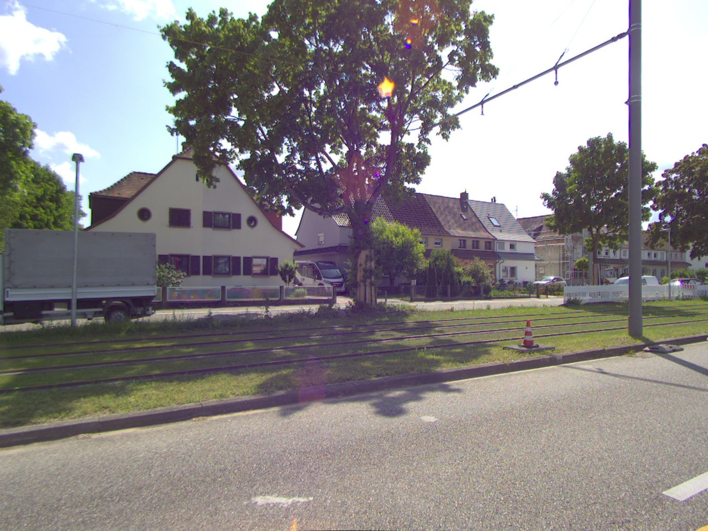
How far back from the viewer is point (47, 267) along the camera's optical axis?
12.2m

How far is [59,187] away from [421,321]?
39335mm

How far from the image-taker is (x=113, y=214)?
82.6 ft

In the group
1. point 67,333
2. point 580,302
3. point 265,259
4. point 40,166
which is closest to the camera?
point 67,333

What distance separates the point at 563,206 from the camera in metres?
25.7

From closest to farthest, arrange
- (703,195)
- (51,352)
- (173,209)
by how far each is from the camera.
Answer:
1. (51,352)
2. (173,209)
3. (703,195)

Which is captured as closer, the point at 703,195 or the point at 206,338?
the point at 206,338

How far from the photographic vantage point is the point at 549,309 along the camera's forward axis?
1893 centimetres

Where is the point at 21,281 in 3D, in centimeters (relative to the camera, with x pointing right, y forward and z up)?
(-904, 1183, -42)

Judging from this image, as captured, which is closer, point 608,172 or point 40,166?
point 608,172

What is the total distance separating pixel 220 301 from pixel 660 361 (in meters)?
19.1

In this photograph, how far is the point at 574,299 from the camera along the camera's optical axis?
23522 mm

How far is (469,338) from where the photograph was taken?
10200 mm

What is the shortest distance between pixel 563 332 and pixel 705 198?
3191cm

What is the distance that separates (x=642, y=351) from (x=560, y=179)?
20014 mm

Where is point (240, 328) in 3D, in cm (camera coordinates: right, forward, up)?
(-310, 1196, -167)

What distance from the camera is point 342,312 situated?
1556 centimetres

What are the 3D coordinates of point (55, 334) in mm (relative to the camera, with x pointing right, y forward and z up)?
(-7237, 10537, -1606)

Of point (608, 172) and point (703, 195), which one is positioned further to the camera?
point (703, 195)

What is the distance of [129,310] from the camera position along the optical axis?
44.7 feet

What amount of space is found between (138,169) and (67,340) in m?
22.9

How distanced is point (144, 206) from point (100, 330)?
667 inches

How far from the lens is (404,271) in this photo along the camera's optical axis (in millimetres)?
38038
